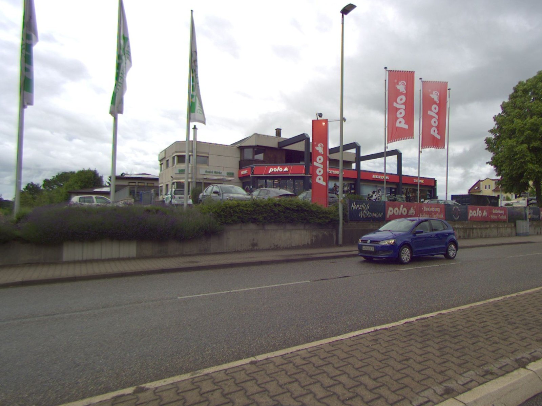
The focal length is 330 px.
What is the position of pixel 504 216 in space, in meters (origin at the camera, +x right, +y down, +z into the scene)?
(16.60, 0.91, 23.09)

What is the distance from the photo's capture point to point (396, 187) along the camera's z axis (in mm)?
41435

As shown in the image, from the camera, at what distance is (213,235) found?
1218cm

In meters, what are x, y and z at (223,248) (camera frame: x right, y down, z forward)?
(-1.75, 1.62, 12.42)

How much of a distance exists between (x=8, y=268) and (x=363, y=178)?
35.1 m

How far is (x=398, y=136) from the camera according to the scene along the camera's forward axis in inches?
691

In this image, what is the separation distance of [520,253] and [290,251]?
8.61m

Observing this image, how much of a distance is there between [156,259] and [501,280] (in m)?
8.95

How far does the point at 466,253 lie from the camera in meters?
12.2

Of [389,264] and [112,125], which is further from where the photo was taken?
[112,125]

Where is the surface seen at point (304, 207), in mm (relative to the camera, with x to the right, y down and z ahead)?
(1432, 192, 14194)

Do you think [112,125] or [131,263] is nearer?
[131,263]

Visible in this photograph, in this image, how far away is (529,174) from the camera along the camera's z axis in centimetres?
3485

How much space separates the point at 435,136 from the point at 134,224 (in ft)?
55.1

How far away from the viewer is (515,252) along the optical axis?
12.5m

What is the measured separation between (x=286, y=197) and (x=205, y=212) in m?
3.60

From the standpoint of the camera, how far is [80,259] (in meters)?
10.1

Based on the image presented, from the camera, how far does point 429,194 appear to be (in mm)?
45331

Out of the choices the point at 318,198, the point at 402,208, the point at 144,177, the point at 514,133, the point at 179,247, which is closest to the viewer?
the point at 179,247

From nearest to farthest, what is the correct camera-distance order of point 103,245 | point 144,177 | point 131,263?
point 131,263, point 103,245, point 144,177

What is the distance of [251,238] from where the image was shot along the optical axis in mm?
12970

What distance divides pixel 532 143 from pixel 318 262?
36364 mm

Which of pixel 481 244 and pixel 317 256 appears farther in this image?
pixel 481 244
